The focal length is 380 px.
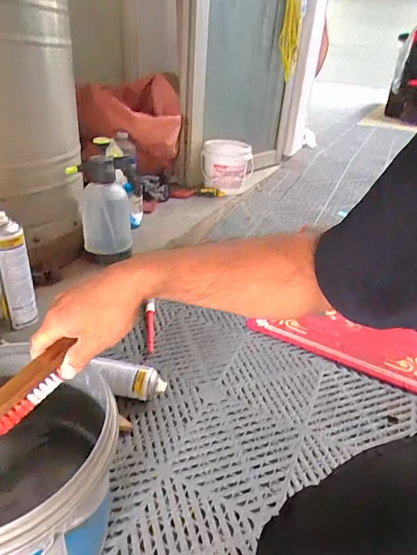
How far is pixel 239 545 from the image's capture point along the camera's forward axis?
0.582m

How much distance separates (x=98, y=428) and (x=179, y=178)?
3.826 ft

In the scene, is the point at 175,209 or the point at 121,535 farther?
the point at 175,209

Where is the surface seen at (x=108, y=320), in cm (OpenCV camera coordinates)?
(-9.9, 4.3, 38.1)

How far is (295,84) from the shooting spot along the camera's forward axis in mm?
1961

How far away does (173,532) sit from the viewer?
593 mm

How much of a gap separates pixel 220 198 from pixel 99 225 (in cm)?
63.7

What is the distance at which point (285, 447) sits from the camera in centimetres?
72.1

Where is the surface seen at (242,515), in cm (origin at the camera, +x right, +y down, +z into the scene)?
(5.5, 38.3, 61.8)

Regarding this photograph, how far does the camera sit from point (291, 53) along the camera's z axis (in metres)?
1.792

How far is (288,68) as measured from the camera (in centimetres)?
183.8

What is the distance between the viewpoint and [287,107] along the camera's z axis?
1.972 m

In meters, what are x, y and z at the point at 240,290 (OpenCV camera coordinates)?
(0.035, 0.014, 0.415)

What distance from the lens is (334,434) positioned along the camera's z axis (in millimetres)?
747

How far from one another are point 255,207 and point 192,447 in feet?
3.712

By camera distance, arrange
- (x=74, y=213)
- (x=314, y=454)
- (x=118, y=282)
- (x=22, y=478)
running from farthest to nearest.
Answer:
(x=74, y=213) > (x=314, y=454) > (x=22, y=478) > (x=118, y=282)

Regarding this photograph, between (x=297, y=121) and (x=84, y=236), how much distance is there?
158.4 cm

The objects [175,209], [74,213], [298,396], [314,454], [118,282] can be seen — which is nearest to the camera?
[118,282]

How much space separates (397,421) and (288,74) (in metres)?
1.661

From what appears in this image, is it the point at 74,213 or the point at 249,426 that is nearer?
the point at 249,426

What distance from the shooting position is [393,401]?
82.2cm

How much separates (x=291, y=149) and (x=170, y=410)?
5.509 ft

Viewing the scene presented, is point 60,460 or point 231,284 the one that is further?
point 60,460
